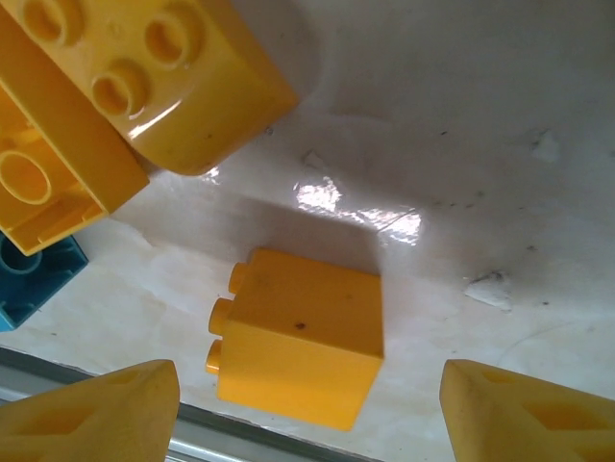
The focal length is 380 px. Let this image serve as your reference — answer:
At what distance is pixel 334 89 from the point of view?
8.8 centimetres

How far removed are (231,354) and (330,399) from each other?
0.03 meters

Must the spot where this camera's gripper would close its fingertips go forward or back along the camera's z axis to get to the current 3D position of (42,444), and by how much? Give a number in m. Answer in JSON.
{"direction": "back", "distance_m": 0.036}

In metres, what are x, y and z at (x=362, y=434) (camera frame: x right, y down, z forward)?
(0.023, 0.083, 0.156)

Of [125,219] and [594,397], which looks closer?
[594,397]

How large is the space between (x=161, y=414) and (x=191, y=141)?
0.06m

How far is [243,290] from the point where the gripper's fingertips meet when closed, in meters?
0.03

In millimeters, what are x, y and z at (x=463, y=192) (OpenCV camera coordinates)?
(40, -11, 97)

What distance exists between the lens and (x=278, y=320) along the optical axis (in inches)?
3.59

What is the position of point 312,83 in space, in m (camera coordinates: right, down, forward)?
(0.001, -0.036, 0.088)

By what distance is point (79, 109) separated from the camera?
3.25 inches

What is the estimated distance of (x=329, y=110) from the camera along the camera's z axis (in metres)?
0.09

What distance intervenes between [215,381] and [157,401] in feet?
0.24

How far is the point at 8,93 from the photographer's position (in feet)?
0.24

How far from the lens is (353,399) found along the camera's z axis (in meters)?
0.10

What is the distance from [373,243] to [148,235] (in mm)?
69

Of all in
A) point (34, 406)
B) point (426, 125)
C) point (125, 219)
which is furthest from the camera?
point (125, 219)

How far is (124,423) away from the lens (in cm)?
6.8

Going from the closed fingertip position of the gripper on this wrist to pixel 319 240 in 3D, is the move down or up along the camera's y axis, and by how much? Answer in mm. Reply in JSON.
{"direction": "up", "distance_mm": 34}

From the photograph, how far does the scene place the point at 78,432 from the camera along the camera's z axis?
0.06 meters

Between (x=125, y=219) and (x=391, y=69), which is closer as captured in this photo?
(x=391, y=69)

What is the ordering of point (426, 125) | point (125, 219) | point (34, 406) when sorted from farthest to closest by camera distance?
point (125, 219) > point (426, 125) > point (34, 406)

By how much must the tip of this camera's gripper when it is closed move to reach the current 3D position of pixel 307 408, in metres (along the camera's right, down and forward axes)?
(-0.001, 0.011, 0.007)

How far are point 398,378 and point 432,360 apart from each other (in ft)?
0.05

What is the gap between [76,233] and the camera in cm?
12.1

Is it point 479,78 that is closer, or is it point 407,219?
point 479,78
